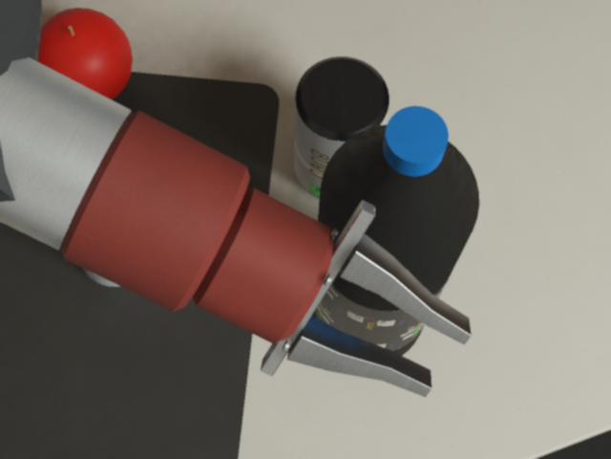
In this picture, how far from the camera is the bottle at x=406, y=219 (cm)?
50.8 cm

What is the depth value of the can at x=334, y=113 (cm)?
68.8 cm

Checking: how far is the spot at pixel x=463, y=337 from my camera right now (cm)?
39.2 cm

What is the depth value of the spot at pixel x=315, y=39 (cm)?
84.7 cm

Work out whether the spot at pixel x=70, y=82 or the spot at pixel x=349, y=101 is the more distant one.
the spot at pixel x=349, y=101

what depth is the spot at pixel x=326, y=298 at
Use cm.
65.0 cm

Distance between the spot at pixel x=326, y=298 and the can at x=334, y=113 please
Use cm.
13.1 cm

